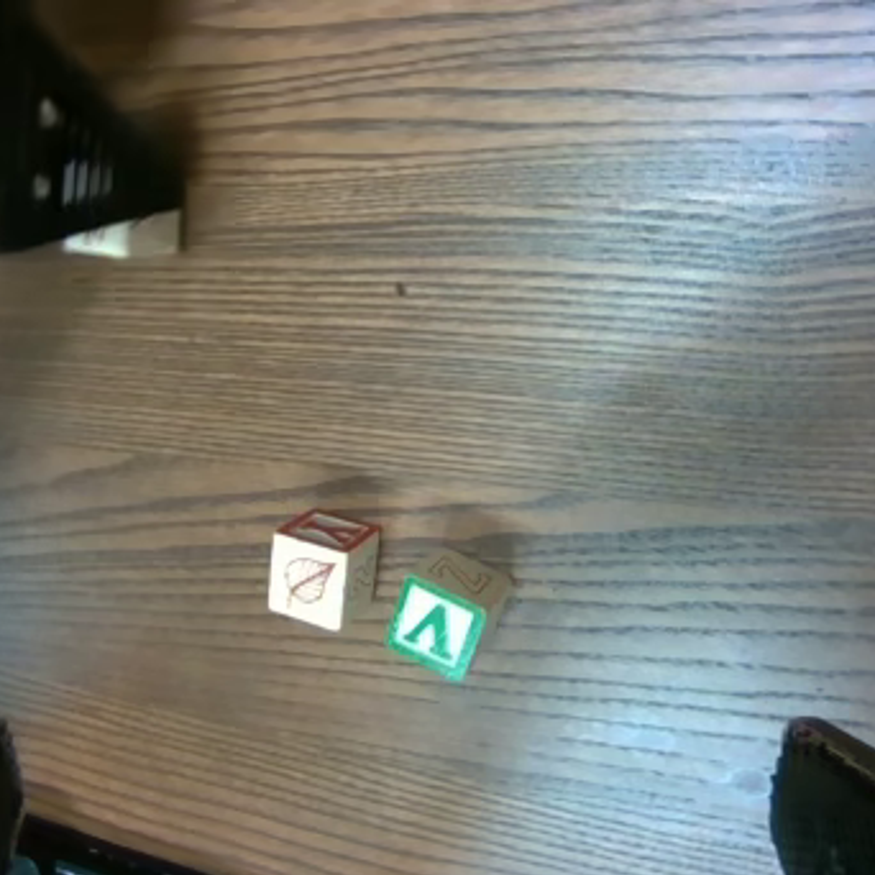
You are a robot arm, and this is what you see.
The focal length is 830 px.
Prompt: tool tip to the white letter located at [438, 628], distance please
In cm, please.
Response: 18.2 cm.

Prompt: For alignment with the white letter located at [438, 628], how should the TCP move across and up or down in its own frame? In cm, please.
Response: Right 1.5 cm; down 9.5 cm.

